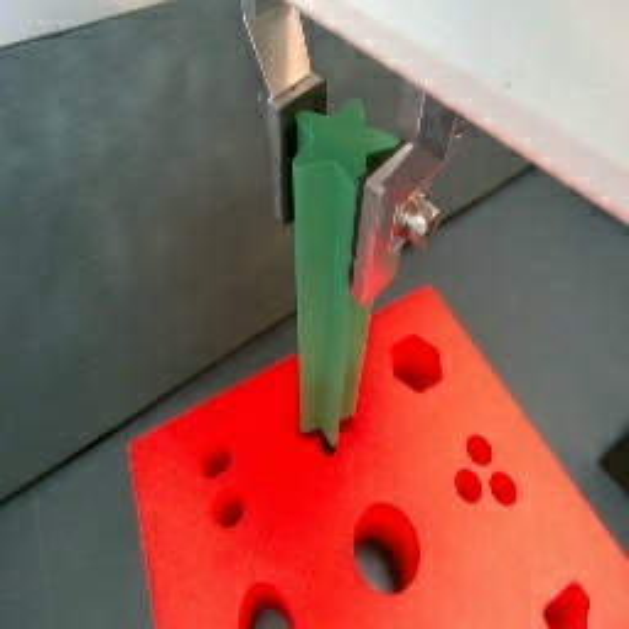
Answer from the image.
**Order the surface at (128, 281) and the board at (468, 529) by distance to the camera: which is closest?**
board at (468, 529)

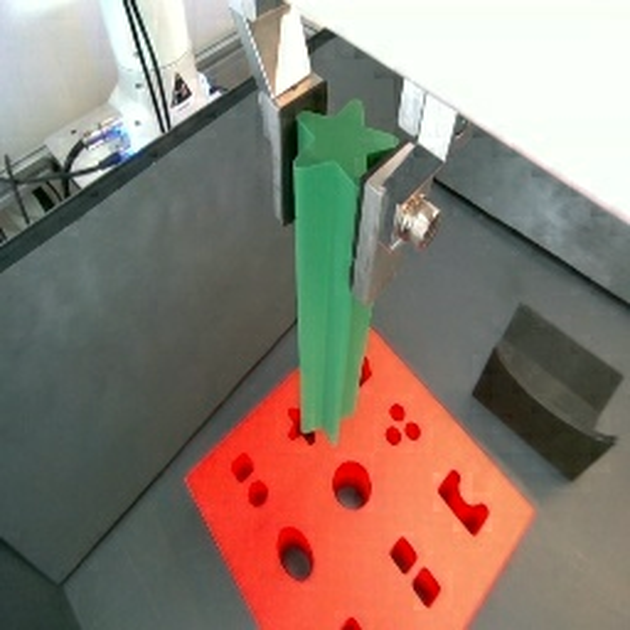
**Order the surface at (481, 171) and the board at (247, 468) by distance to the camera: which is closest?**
board at (247, 468)

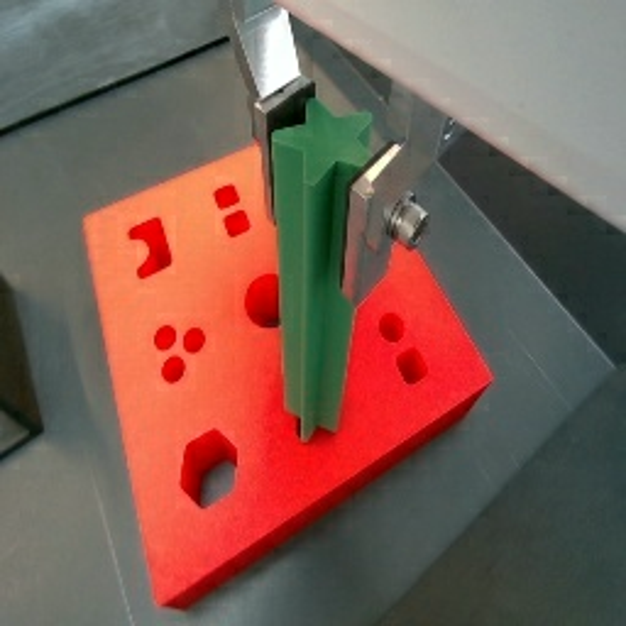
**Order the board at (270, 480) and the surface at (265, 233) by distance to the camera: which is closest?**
board at (270, 480)

